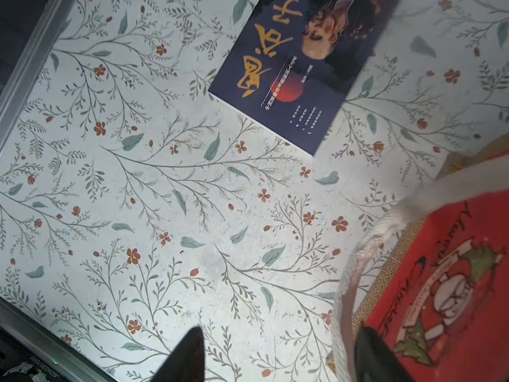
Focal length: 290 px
Prompt: Given the gripper's current pointing direction, how far ahead of the fingertips is the book seen at x=321, y=15?
Response: Something like 346 millimeters.

Prompt: What planar nudge makes the fingers point straight at the book seen at x=321, y=15?
Response: That's 41 millimeters to the right and 100 millimeters up.

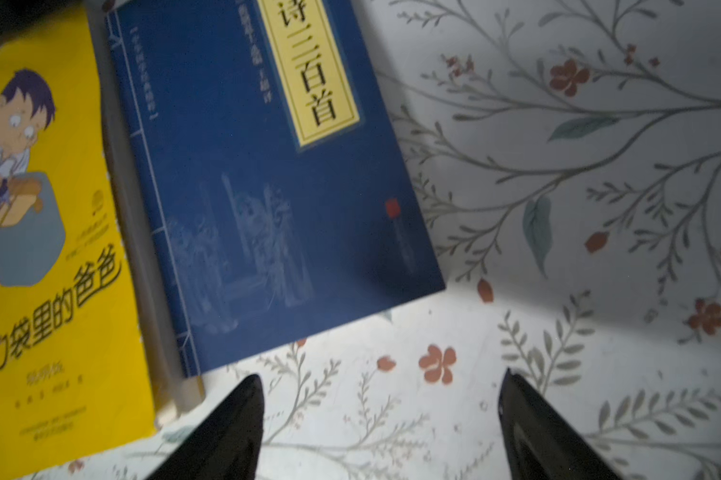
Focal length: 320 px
Prompt: Given the gripper's current pointing direction, how far ahead of the fingertips is the yellow cartoon book seen at x=45, y=379?
Response: Something like 40 millimeters.

Prompt: What planar nudge makes the fingers point straight at the blue book seen at x=291, y=240?
Response: That's 46 millimeters to the left and 11 millimeters up.

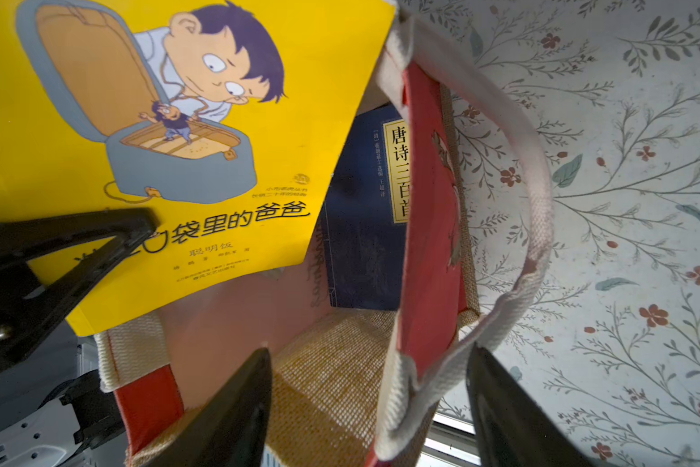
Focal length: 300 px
Prompt: Given the gripper's current pointing direction, how far ahead of the fingertips is the yellow cartoon book seen at x=168, y=61?
Response: Something like 65 millimeters.

Prompt: What planar nudge makes the fingers point straight at the yellow cartoon book seen at x=168, y=61?
Response: That's 83 millimeters to the left and 79 millimeters up.

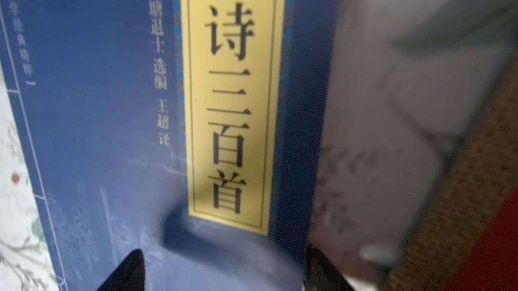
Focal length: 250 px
Prompt: Given the gripper's current pointing direction, how far ahead of the fingertips is the blue book seen at x=164, y=16?
Response: Something like 22 millimeters.

Prompt: What planar nudge makes the fingers point straight at the blue book seen at x=164, y=16?
Response: That's 22 millimeters to the left and 81 millimeters up.

